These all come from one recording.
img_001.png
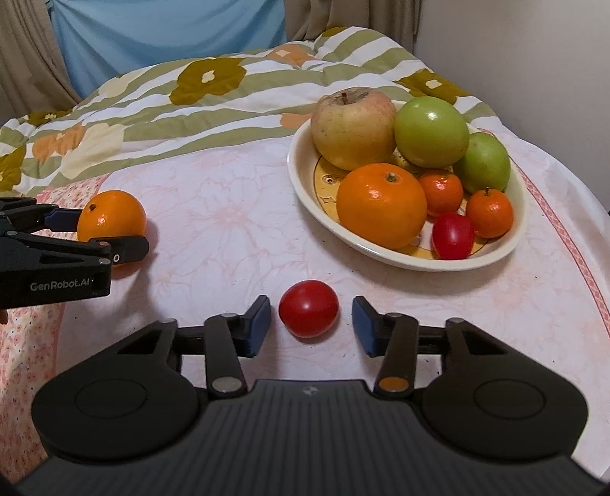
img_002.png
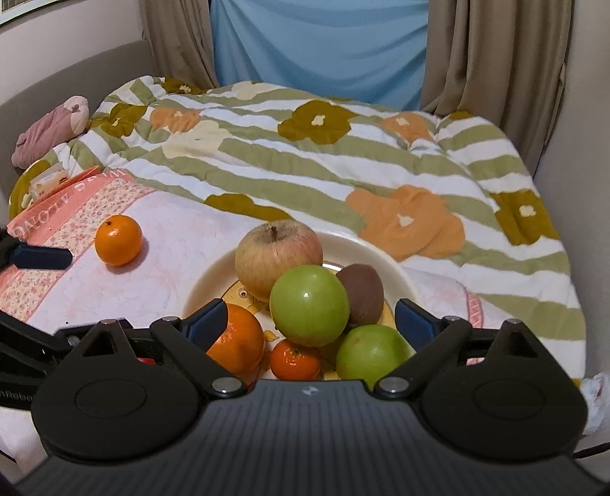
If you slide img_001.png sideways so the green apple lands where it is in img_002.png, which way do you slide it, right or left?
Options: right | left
left
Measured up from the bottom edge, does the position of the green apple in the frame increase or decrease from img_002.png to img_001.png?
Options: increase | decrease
increase
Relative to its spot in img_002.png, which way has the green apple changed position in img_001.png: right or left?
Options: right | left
right
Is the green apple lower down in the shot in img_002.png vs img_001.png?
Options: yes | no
yes
